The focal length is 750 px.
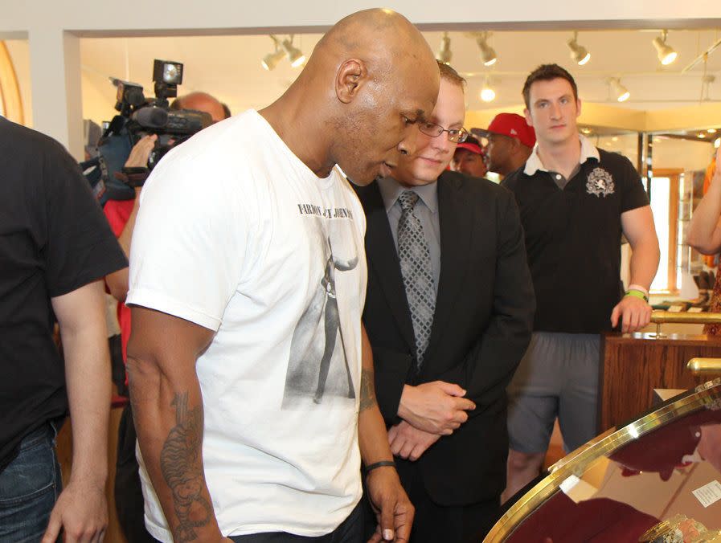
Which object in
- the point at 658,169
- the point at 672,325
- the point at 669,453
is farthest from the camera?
the point at 658,169

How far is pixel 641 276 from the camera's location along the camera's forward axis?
8.86 ft

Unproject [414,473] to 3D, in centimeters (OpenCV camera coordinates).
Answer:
(14, 53, 199)

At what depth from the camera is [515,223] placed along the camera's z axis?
206 cm

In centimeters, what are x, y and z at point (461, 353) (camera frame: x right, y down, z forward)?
(26, 21, 197)

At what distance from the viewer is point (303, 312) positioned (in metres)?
1.17

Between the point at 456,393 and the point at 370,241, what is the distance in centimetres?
44

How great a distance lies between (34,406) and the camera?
1.39 m

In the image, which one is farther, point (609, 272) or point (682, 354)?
point (609, 272)

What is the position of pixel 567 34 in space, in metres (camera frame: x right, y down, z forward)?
(2.32, -2.66, 8.48)

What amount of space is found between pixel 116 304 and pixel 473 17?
1.89m

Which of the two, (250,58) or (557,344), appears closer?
(557,344)

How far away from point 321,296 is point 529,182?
72.4 inches

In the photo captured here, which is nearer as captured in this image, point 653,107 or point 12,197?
point 12,197

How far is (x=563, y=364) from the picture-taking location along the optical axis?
9.08ft

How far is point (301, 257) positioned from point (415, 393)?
2.78ft

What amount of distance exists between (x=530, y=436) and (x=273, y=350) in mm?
1906

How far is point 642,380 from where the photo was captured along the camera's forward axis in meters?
1.86

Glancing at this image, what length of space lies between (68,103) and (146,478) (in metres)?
2.51

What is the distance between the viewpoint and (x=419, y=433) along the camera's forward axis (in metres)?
1.93

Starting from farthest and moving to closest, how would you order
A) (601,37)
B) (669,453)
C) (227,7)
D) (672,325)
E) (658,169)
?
1. (658,169)
2. (601,37)
3. (227,7)
4. (672,325)
5. (669,453)

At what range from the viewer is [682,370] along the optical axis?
6.07ft

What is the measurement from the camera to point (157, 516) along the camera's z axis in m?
1.25
